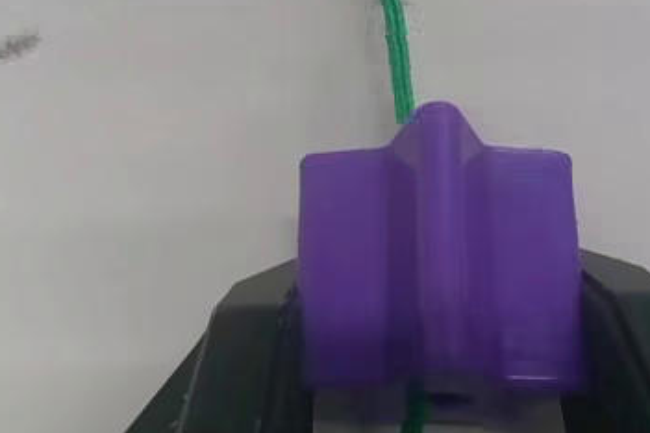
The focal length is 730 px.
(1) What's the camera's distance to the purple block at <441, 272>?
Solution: Around 7.4 centimeters.
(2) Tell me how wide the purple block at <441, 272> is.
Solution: 3.0 centimeters
